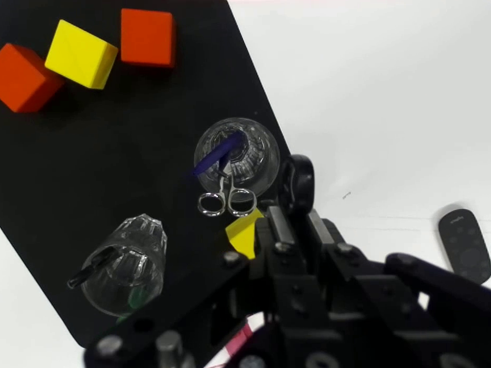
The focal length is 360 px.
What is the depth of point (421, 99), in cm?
43.7
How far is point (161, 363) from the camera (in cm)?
8.4
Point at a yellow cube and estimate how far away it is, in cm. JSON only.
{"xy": [82, 55], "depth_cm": 36.1}
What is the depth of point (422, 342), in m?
0.076
